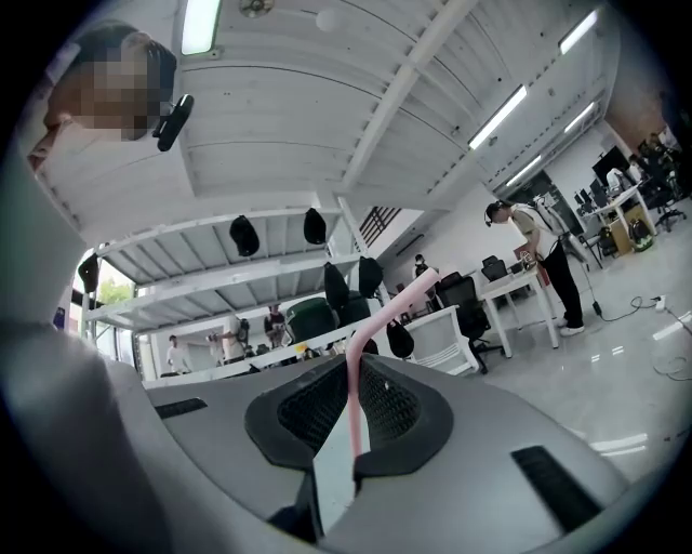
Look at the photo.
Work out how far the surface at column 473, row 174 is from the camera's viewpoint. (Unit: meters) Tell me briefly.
2.86 m.

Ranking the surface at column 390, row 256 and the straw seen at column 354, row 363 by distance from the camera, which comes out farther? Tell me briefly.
The surface at column 390, row 256 is further away.

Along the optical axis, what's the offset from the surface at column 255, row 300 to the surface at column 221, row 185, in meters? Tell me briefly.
Something like 0.28 m.

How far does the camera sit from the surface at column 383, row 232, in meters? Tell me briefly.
Maybe 4.78 m.

